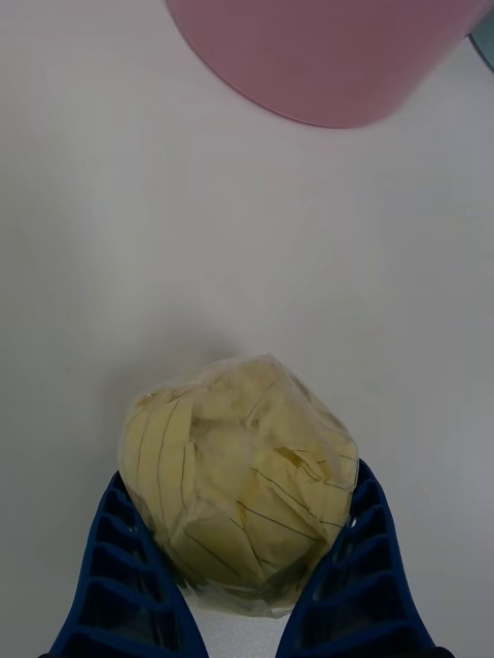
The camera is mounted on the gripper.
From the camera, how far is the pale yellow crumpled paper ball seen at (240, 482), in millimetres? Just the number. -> 87
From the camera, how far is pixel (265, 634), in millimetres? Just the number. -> 132
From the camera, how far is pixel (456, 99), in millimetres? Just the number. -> 239
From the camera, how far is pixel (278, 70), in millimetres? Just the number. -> 171
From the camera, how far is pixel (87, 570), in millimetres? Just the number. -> 86
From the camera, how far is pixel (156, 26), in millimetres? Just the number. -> 185
